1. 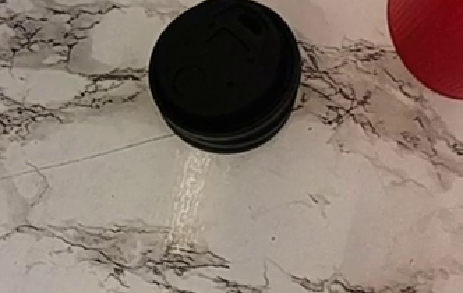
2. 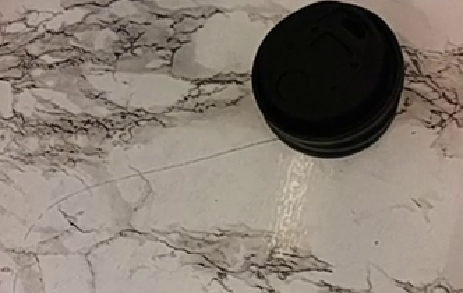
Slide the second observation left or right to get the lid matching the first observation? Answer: left
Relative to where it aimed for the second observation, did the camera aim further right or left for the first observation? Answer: right
